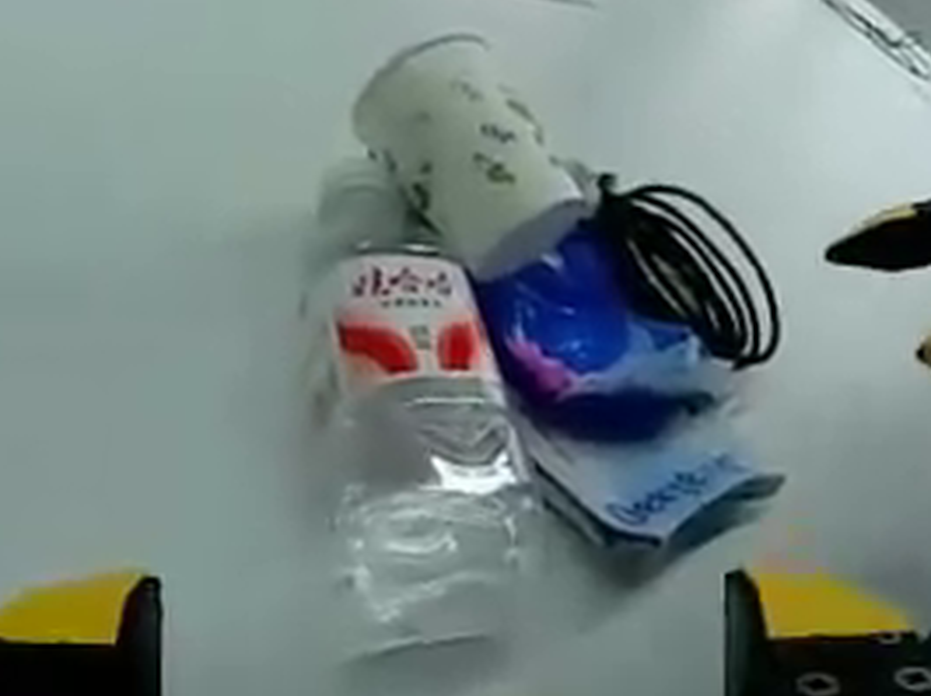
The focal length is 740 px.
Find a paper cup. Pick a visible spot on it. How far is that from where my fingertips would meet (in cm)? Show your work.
Where the fingertips would meet: pixel (431, 545), depth ~ 12.4 cm
Paper cup: pixel (474, 152), depth ~ 26.3 cm
Forward = object depth - fingertip depth = 26.3 - 12.4 = 13.9 cm
Right of the fingertips ~ 1.3 cm
Down from the fingertips ~ -8.9 cm
Distance = sqrt(forward**2 + right**2 + down**2) = sqrt(13.9**2 + 1.3**2 + (-8.9)**2) = 16.6 cm
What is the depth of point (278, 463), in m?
0.229
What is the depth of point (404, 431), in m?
0.198
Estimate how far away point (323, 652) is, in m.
0.189
